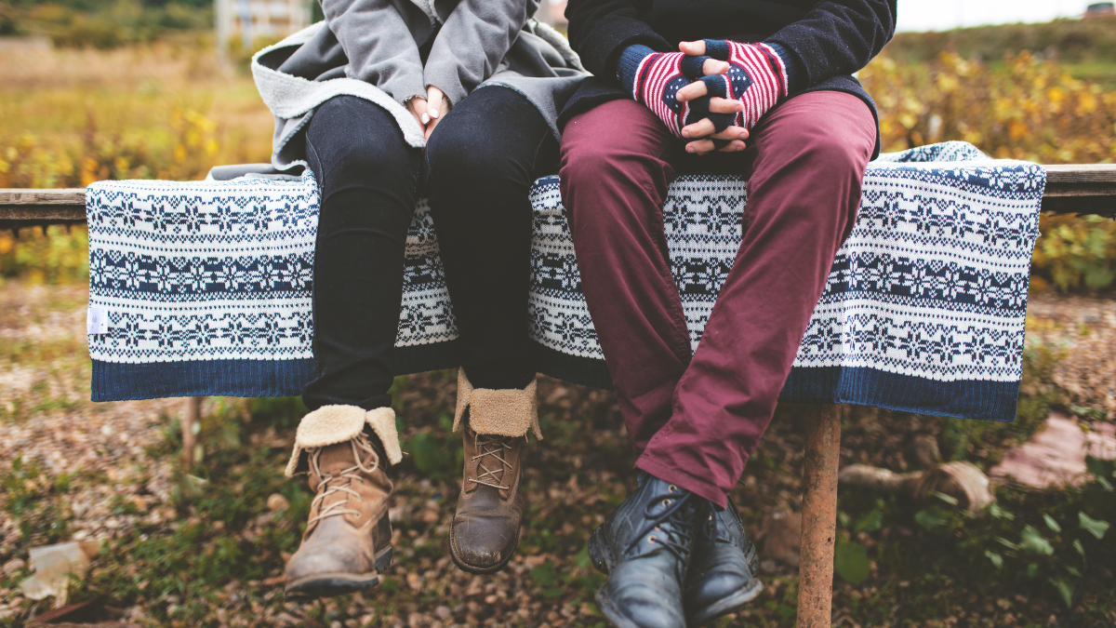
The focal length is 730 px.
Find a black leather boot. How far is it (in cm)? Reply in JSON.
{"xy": [720, 568], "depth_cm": 80.6}
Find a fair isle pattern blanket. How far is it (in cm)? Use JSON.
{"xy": [857, 337], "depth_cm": 100.8}
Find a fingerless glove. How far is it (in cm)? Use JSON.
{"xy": [666, 85], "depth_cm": 96.1}
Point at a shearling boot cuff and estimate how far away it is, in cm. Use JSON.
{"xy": [341, 432], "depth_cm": 85.6}
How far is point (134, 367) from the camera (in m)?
1.047
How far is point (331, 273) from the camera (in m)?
0.916
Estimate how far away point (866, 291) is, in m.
1.001
